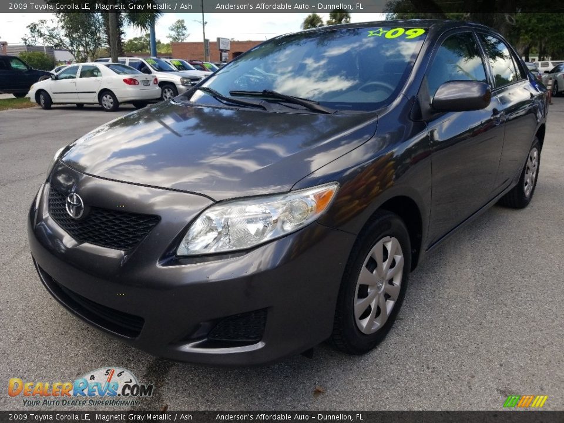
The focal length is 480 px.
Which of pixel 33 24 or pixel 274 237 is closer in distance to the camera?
pixel 274 237

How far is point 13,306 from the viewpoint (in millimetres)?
2795

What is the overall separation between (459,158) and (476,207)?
2.27 ft

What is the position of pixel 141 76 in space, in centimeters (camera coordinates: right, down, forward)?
(-408, -394, 1409)

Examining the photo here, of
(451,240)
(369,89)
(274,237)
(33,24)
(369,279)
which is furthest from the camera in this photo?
(33,24)

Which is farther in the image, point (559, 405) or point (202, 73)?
point (202, 73)

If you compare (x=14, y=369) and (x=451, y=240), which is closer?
(x=14, y=369)

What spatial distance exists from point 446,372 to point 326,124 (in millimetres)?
1301

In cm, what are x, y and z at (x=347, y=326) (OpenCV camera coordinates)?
(29, 51, 214)

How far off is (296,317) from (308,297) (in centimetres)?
9

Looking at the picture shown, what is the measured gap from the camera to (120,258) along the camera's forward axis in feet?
6.22

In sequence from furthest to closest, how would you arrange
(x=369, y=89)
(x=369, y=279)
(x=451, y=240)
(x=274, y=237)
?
(x=451, y=240)
(x=369, y=89)
(x=369, y=279)
(x=274, y=237)

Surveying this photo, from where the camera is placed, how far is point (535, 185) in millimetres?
5047

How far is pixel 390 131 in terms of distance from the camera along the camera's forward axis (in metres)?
2.34

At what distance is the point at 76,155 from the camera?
2402 millimetres

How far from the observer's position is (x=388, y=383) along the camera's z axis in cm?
219

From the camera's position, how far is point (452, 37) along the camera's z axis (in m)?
3.18

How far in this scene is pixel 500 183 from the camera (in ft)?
12.4

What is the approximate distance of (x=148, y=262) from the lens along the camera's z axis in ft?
6.04

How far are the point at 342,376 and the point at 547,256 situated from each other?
2.21 metres

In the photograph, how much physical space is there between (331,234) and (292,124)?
2.28ft

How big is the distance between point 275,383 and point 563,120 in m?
12.5

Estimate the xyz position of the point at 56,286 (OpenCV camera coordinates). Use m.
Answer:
(-1.07, 0.36, 2.30)
